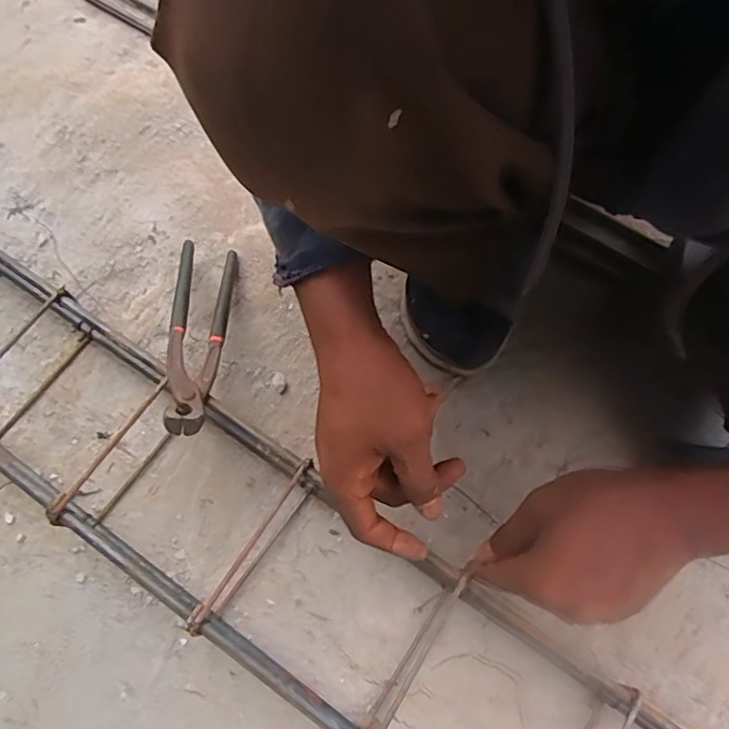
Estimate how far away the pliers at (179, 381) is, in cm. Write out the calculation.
Edges: (228, 251), (197, 433)
True size across the view: about 15.8 cm
Size in pixels = sqrt((228 - 197)^2 + (433 - 251)^2) = 185 px
Focal length: about 570 px
Distance = focal length * true size / size in pixels = 570 * 15.8 / 185 = 48.7 cm
